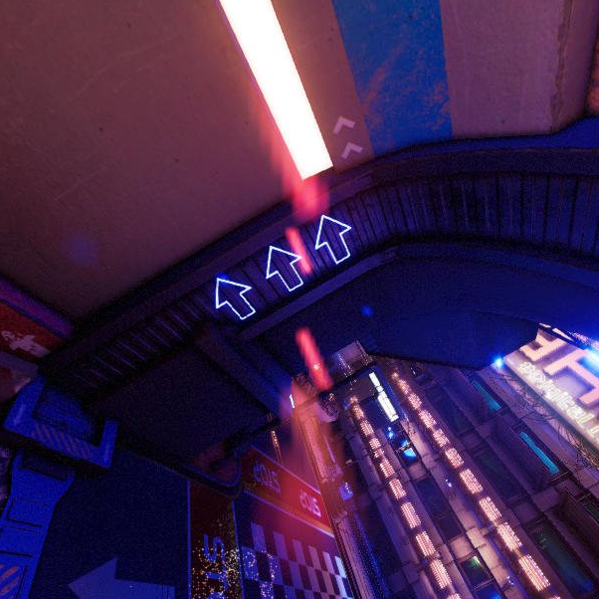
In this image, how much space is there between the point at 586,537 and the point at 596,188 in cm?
2292

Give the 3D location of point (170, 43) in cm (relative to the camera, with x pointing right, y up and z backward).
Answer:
(-209, 418, -521)

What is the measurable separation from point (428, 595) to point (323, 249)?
2357 cm

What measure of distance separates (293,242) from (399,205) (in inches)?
102

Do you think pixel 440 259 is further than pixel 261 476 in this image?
No

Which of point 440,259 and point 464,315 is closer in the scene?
point 440,259

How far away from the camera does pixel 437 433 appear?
24.2 m

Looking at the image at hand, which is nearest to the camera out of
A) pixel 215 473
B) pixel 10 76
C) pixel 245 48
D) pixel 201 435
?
pixel 10 76

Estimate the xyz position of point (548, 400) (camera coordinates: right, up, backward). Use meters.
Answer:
(17.68, -7.14, -22.25)

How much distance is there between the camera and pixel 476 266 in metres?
7.84

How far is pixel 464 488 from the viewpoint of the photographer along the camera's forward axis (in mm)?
22067

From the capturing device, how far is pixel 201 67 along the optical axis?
5.52m

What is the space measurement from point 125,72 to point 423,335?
11972mm

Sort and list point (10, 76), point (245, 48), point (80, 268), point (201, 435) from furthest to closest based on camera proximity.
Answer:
point (201, 435), point (80, 268), point (245, 48), point (10, 76)

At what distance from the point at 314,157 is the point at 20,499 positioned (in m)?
9.01

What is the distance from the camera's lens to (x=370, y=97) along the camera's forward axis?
5.90 meters

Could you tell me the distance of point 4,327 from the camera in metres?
6.68

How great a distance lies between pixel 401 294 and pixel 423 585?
21.2 m

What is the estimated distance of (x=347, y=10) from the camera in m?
5.03

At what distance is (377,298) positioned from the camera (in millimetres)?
9377

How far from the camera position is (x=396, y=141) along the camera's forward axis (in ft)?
21.0

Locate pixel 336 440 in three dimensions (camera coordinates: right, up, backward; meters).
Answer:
(3.33, -12.40, -28.10)

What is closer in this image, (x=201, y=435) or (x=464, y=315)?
(x=201, y=435)
